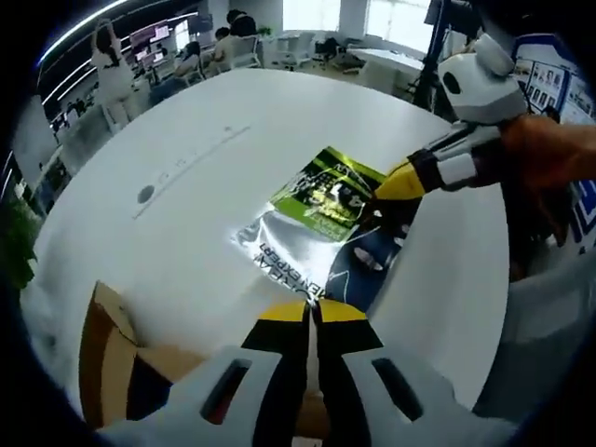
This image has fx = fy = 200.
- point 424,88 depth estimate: 25 in.
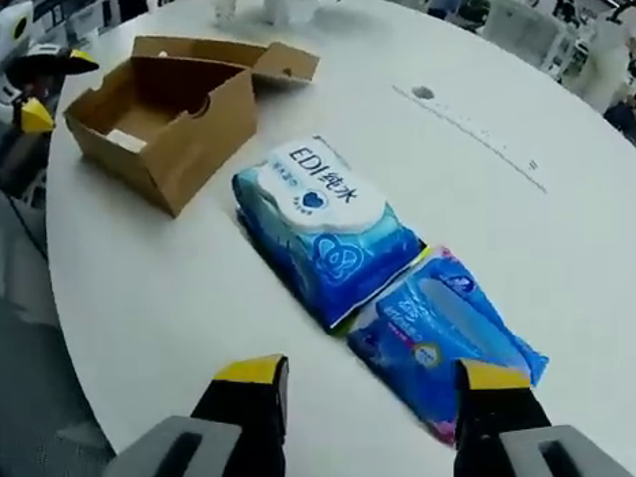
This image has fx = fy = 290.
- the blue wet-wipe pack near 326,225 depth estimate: 7 in.
